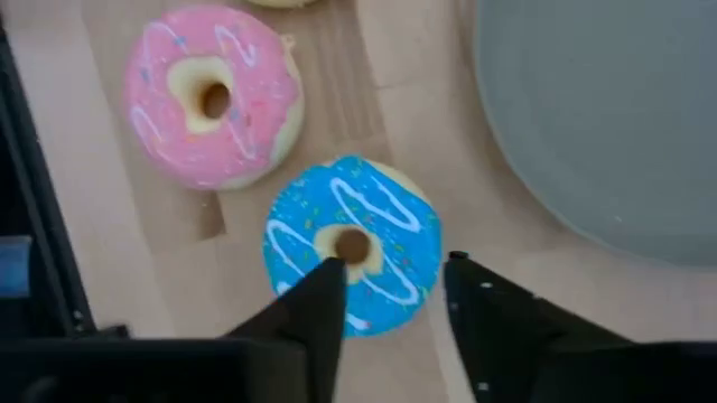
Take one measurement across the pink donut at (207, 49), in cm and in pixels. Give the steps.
Real size ≈ 7.9 cm
Opposite edges: (124, 97), (303, 97)
Size in pixels = 303 - 124 = 179 px
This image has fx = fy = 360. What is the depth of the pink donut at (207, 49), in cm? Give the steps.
Depth = focal length × real size / size in pixels = 360 × 7.9 / 179 = 15.9 cm
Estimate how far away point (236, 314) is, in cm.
19.5
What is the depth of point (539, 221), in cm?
17.6
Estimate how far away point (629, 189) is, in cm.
16.1
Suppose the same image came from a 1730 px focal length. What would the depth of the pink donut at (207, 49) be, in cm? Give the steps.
Depth = focal length × real size / size in pixels = 1730 × 7.9 / 179 = 76.4 cm
